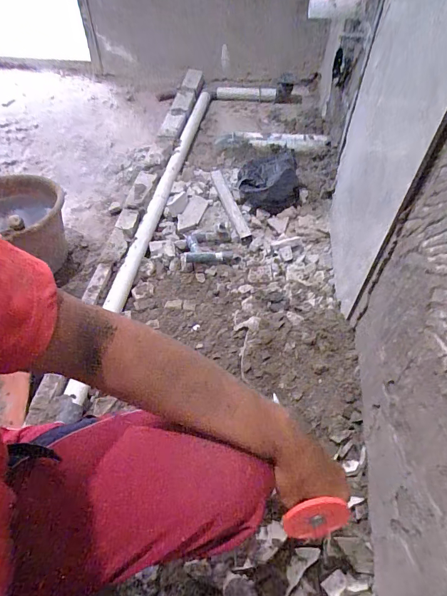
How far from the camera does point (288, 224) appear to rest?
119.7 centimetres

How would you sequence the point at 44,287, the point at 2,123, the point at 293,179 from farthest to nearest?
the point at 2,123 > the point at 293,179 > the point at 44,287

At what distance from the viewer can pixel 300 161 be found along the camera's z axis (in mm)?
1443

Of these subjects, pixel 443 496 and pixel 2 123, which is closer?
pixel 443 496

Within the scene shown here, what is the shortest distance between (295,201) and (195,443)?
0.999 meters

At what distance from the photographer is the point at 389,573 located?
522 mm

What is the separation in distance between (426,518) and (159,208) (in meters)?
1.087

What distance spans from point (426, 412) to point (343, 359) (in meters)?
0.284

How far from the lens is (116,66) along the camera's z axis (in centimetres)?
227.5

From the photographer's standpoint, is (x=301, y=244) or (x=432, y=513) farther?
(x=301, y=244)

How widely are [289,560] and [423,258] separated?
0.530 m

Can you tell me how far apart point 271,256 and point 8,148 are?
1371 millimetres

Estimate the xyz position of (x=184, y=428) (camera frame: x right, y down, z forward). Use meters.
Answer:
(-0.044, 0.148, 0.410)

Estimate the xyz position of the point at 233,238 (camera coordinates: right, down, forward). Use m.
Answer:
(0.033, -0.189, 1.156)

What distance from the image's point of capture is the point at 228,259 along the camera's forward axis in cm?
109.0

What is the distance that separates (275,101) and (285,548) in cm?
204.5

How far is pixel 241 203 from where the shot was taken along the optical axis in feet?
4.096

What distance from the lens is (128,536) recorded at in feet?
1.289

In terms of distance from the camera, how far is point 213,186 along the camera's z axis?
1.337 m

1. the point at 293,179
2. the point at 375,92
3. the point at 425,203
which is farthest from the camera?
the point at 293,179

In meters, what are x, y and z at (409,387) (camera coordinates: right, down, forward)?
(0.271, 0.131, 0.525)

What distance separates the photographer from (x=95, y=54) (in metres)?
2.365
